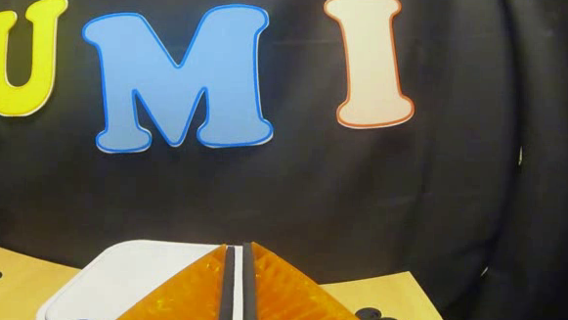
The depth of pixel <226, 142> is 25.7 inches.
The depth of pixel <411, 190> is 30.3 inches.
The depth of pixel <507, 57> is 28.3 inches.
The depth of pixel <328, 143> is 27.6 inches.
The depth of pixel <218, 48> is 23.4 inches.
